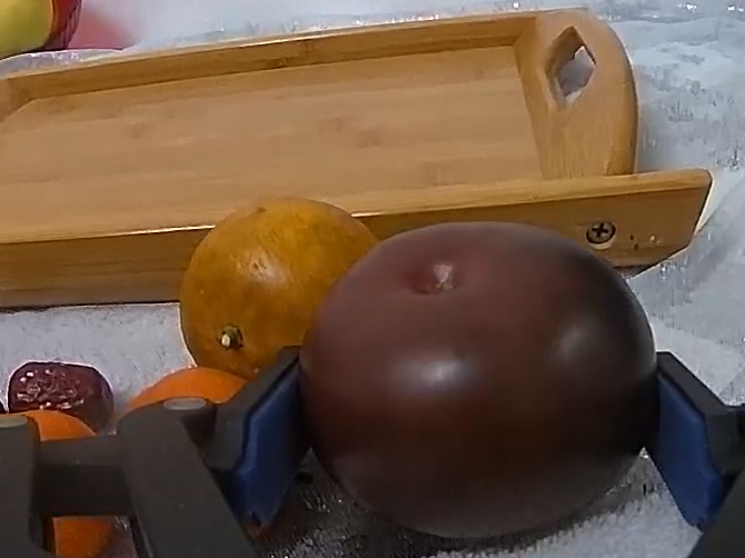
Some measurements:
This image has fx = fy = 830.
Q1. Which way should the camera pan to bring the bamboo tray at column 65, row 183 to the centre of the view, left or right?
A1. left

Q2. To find the bamboo tray at column 65, row 183 in a copy of this photo rotated 180 degrees, should you look on the right or left?
A2. right

